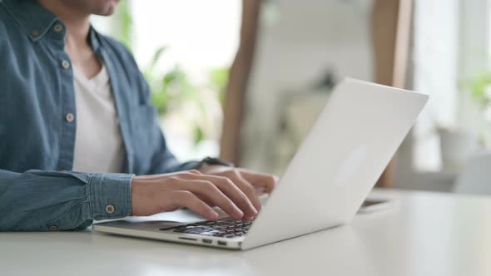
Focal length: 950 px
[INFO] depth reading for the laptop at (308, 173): 104.6 cm
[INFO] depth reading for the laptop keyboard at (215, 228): 112.4 cm
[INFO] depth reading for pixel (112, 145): 157.3 cm
